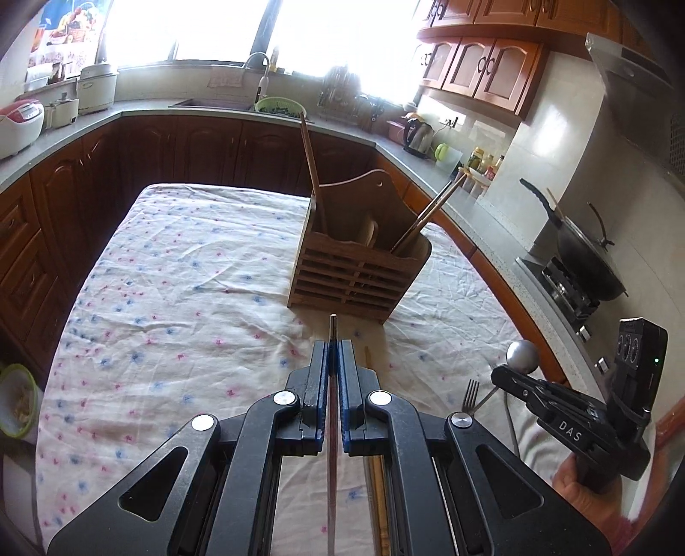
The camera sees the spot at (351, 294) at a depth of thirty-three centimetres.
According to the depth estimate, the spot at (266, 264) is thirty-nine centimetres from the camera.
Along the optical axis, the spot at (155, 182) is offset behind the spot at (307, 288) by eighty-five centimetres.
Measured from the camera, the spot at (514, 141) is seventy-nine centimetres away.
